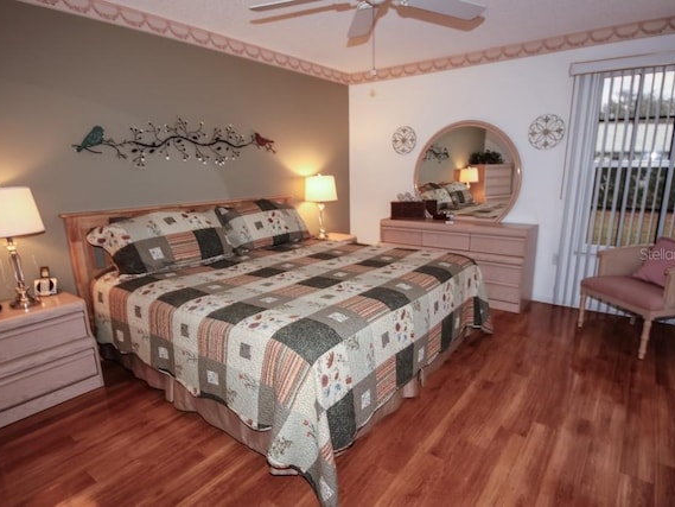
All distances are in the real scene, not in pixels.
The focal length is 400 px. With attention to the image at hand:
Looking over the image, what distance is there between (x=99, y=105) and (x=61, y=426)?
2035 mm

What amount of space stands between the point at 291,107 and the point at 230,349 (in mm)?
2987

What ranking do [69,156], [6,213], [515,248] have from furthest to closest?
[515,248]
[69,156]
[6,213]

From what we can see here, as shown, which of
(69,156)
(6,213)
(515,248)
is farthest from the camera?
(515,248)

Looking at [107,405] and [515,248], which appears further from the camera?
[515,248]

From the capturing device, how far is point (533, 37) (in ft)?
11.2

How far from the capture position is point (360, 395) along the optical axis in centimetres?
177

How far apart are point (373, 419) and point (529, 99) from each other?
322 cm

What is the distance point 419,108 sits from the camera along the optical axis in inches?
170

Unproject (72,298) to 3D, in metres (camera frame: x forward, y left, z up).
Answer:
(2.35, 1.60, -0.27)

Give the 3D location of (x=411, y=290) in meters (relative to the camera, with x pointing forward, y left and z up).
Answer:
(2.22, -0.41, -0.21)

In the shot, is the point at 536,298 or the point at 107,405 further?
the point at 536,298

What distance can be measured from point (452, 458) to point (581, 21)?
326 cm

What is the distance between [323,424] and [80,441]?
136 centimetres

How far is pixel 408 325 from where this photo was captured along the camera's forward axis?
82.8 inches

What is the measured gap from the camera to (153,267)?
8.30 ft

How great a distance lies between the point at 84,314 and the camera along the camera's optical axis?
2312 millimetres

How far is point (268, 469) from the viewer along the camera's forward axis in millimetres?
1795

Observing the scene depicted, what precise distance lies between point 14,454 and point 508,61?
456 cm

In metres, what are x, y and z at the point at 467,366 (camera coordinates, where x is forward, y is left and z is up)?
(2.69, -0.88, -0.76)

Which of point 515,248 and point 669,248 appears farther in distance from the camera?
point 515,248

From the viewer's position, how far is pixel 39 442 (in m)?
1.97

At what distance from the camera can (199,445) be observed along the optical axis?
1.94 metres
